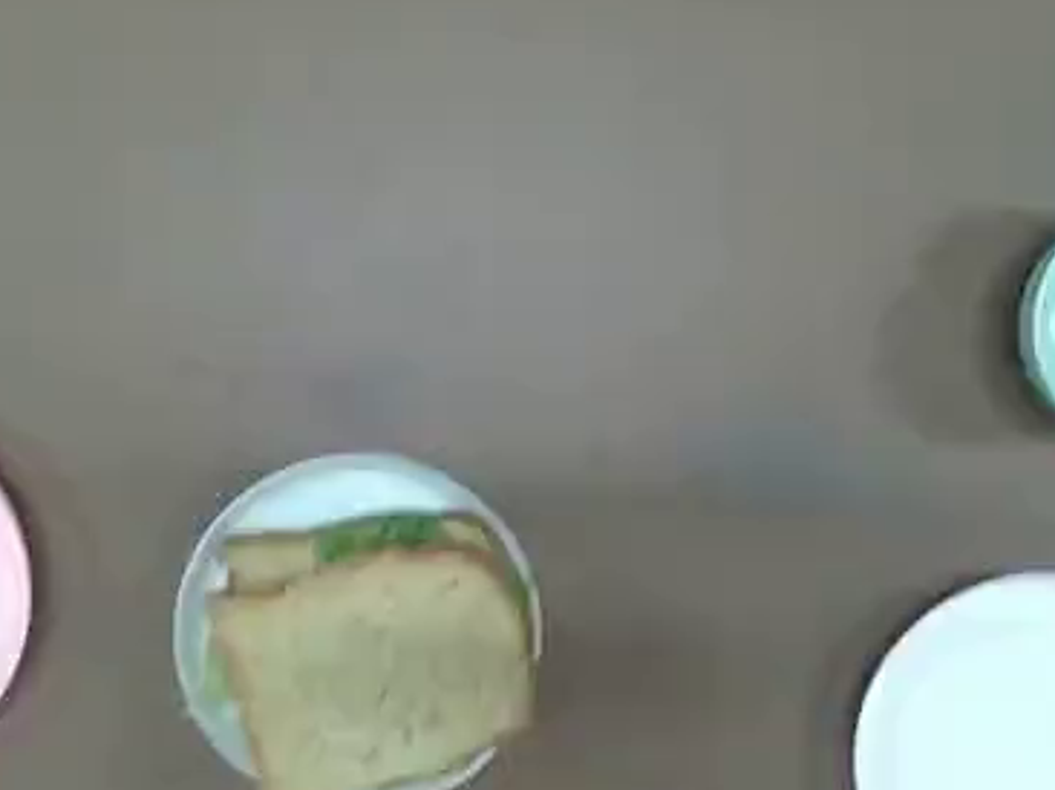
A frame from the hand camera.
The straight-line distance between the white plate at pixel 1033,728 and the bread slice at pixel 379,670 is 348 mm.
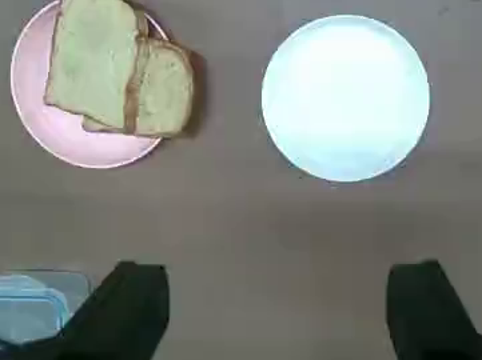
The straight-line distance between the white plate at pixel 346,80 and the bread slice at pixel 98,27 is 276 mm.
